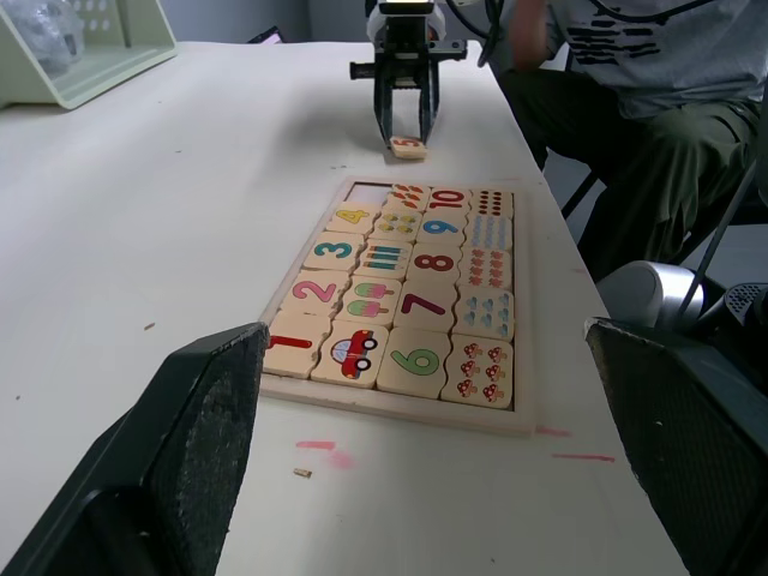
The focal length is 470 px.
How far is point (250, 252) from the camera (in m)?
0.281
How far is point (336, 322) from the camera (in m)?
0.225
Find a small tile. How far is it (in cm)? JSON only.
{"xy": [478, 365], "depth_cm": 20.3}
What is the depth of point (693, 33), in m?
0.890
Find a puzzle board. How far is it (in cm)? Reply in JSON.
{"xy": [399, 312], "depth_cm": 22.9}
